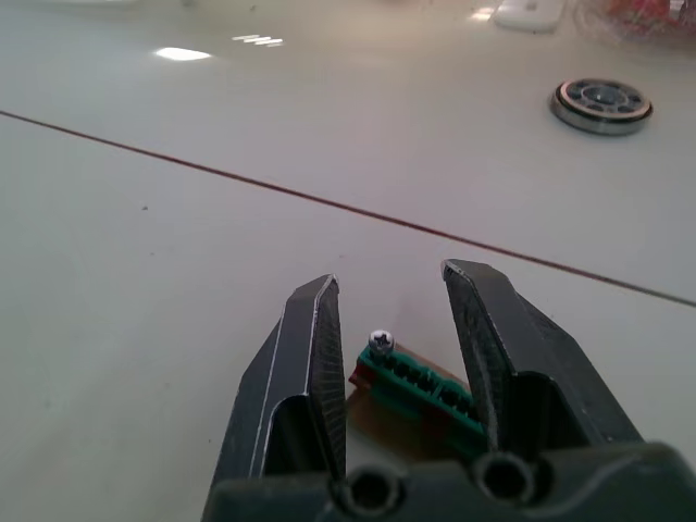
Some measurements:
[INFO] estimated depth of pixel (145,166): 19.1 cm.
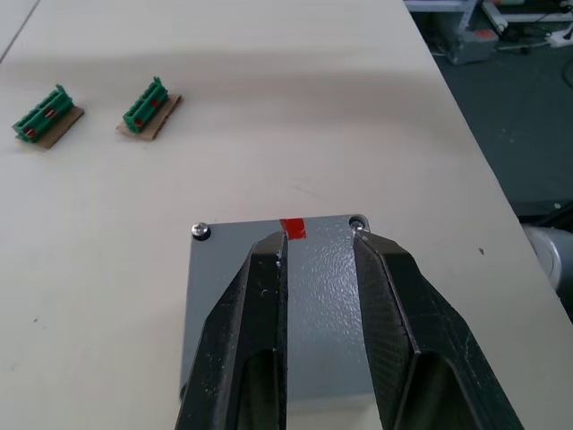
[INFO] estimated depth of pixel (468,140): 26.4 cm.
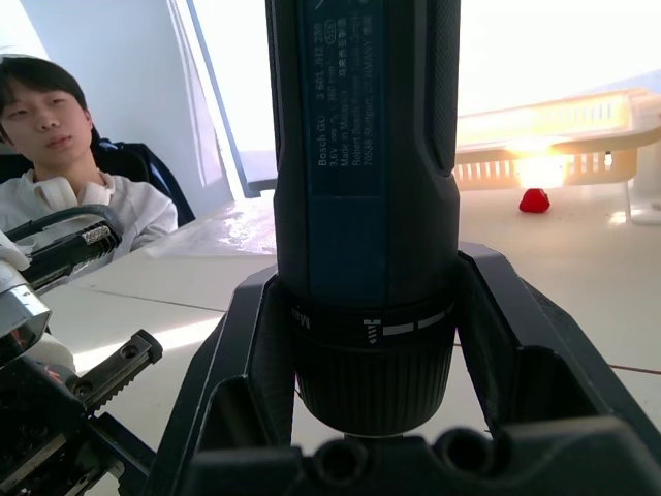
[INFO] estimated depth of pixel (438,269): 7.5 cm.
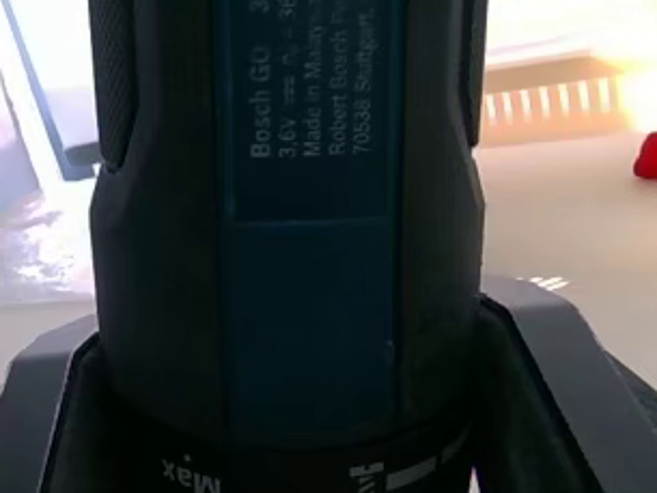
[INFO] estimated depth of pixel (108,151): 7.1 cm.
